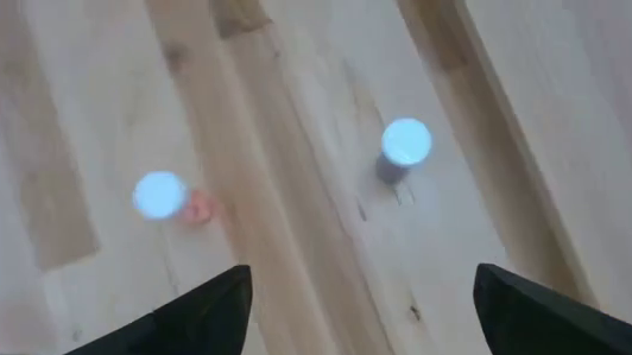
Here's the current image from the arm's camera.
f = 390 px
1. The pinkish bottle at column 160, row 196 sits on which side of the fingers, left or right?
Going by the photo, left.
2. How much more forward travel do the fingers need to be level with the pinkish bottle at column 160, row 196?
About 0.106 m, forward only.
